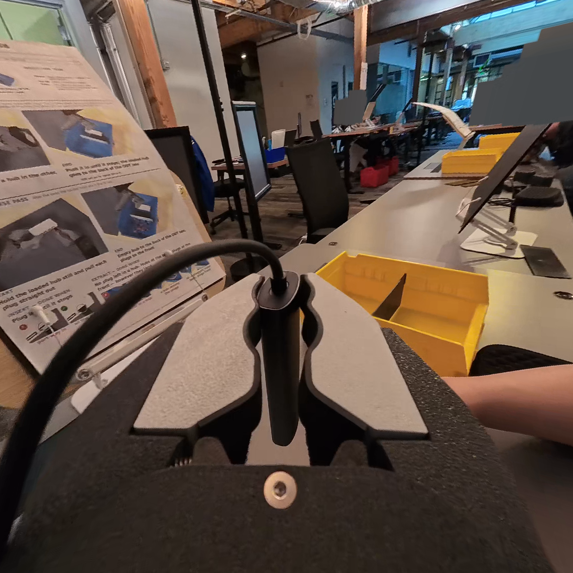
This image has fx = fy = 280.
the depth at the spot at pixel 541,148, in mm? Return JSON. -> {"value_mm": 1819}
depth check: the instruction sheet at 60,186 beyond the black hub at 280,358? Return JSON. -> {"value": true}
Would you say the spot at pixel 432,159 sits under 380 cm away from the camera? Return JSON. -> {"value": true}
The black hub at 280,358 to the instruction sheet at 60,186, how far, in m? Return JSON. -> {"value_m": 0.393}
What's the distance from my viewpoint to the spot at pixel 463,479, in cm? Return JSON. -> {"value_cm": 5.4}
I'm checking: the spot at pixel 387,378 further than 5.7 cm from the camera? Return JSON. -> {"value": true}
